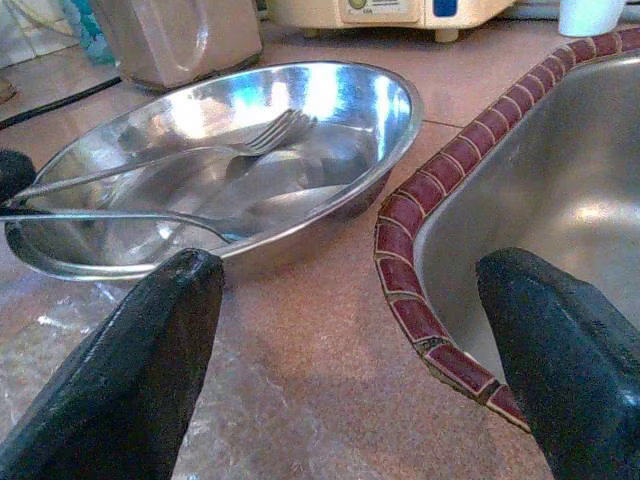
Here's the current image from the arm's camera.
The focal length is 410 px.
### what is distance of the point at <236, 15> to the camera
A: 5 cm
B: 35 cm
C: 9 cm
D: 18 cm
B

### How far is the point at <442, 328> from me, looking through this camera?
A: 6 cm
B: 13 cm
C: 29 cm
B

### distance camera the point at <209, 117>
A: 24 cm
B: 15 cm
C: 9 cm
A

